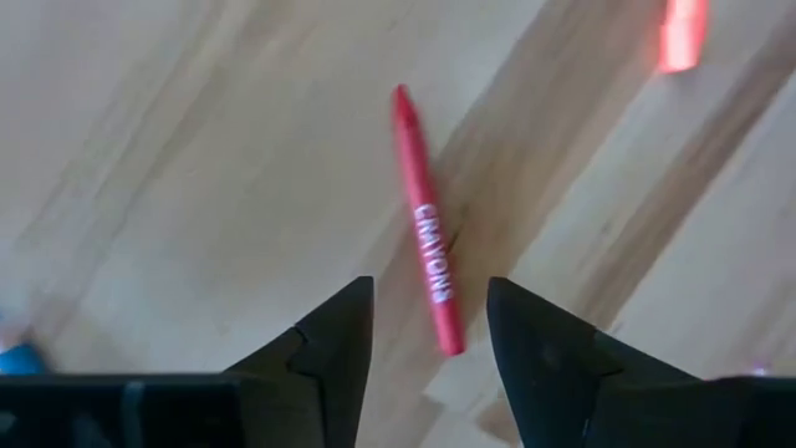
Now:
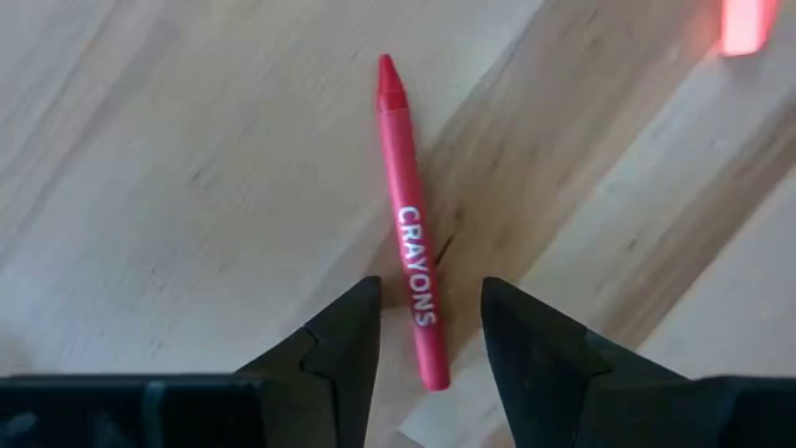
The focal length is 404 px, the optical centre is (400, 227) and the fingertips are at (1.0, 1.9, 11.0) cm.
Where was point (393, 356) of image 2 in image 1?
[417, 328]
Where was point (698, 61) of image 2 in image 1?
[648, 77]
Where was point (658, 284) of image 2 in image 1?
[627, 262]
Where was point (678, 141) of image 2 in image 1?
[637, 140]
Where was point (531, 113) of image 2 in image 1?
[518, 124]
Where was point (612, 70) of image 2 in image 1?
[581, 86]
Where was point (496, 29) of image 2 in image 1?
[486, 56]
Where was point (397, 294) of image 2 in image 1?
[418, 277]
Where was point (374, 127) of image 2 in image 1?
[392, 144]
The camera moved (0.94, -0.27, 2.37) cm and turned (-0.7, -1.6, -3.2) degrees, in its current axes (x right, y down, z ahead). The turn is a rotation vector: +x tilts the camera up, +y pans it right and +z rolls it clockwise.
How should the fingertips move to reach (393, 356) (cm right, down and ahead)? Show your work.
Match in image 1: (417, 328)
Lens distortion: small
Without the rotation = (417, 328) rotated by (0.7, 1.6, 3.2) degrees = (423, 324)
Shift in y = 324 − 356 = -32 px
Pixels from centre = 324 − 227 = 97 px
Depth = (focal length × move down − pixels from centre × move ahead) / shift = (404 × (-0.27) − 97 × 2.37) / (-32) = (-109.08 − 229.89) / (-32) = -338.97 / (-32) = 10.6 cm
Right of the camera = (x − centre x) × depth / focal length = (393 − 400) × 10.6 / 404 = -0.2 cm
Down from the camera = (y − centre y) × depth / focal length = (356 − 227) × 10.6 / 404 = 3.4 cm
Offset = (right, down, depth) − fingertips = (-0.2, 3.4, 10.6) − (1.0, 1.9, 11.0) = (-1.2, 1.5, -0.4) cm
Would the fingertips close on that exact spot? maybe
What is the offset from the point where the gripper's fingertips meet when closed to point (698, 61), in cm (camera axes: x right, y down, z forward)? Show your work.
Match in image 1: (648, 77)
Lens distortion: small
Without the rotation = (648, 77) rotated by (0.7, 1.6, 3.2) degrees = (673, 83)
Shift in x = 673 − 698 = -25 px
Pixels from centre = 673 − 400 = 273 px
Depth = (focal length × move right − pixels from centre × move ahead) / shift = (404 × 0.94 − 273 × 2.37) / (-25) = (379.76 − 647.01) / (-25) = -267.25 / (-25) = 10.7 cm
Right of the camera = (x − centre x) × depth / focal length = (698 − 400) × 10.7 / 404 = 7.9 cm
Down from the camera = (y − centre y) × depth / focal length = (61 − 227) × 10.7 / 404 = -4.4 cm
Offset = (right, down, depth) − fingertips = (7.9, -4.4, 10.7) − (1.0, 1.9, 11.0) = (6.9, -6.3, -0.3) cm
Would the fingertips close on that exact spot? no
